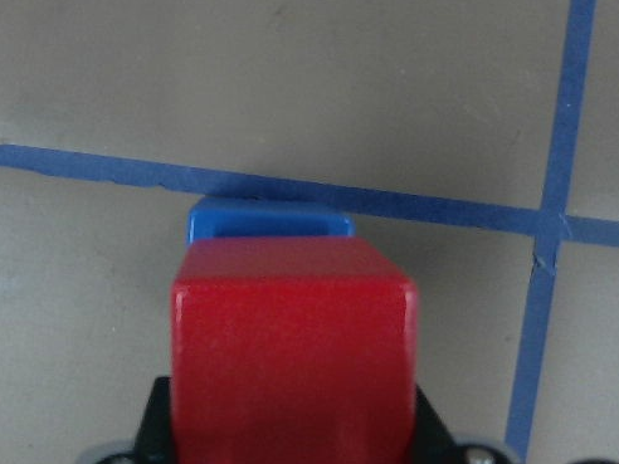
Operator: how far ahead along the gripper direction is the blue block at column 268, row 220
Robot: Roughly 2 centimeters.
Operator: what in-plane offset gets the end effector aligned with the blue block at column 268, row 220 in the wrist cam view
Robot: Left by 0 centimeters / up by 5 centimeters.
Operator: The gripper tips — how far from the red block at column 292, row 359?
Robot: Roughly 5 centimeters.
